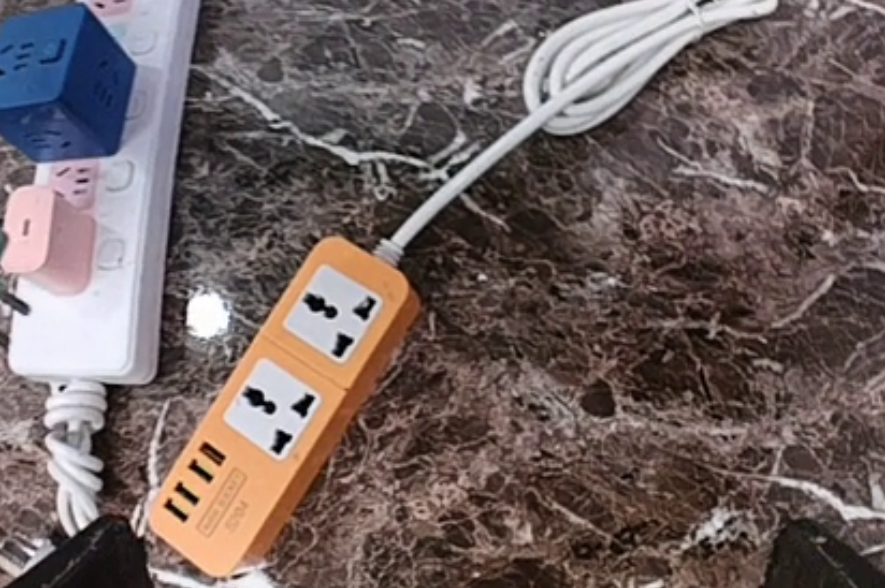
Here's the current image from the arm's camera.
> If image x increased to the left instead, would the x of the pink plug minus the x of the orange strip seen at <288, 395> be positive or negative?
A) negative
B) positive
B)
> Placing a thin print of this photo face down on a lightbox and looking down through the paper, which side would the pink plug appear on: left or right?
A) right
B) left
A)
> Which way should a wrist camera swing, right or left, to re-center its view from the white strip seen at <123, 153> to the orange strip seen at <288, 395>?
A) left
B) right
B)
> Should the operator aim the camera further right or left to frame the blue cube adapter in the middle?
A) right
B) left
B)
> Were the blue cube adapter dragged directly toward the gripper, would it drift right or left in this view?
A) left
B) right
B)
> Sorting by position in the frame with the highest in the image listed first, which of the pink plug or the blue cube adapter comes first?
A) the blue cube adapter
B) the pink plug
A)
